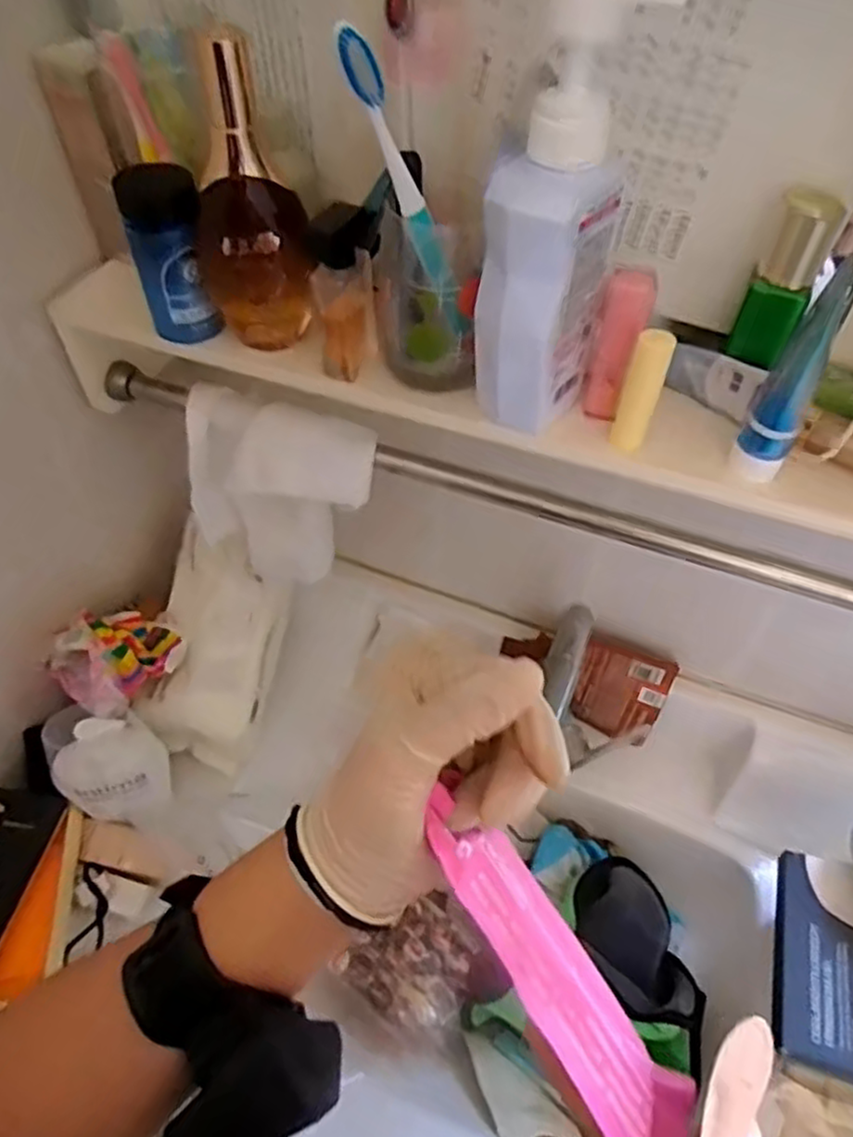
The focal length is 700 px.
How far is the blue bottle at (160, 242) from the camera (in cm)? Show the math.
Endpoints: (144, 163), (195, 344)
Real span ≈ 11.9 cm
Apparent span = √((195 − 144)² + (344 − 163)²) = 188 px
Depth = focal length × real span ÷ apparent span = 700 × 11.9 ÷ 188 = 44.3 cm
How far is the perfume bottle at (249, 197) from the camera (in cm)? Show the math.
Endpoints: (240, 34), (240, 342)
Real span ≈ 18.0 cm
Apparent span = 342 − 34 = 308 px
Depth = focal length × real span ÷ apparent span = 700 × 18.0 ÷ 308 = 40.9 cm
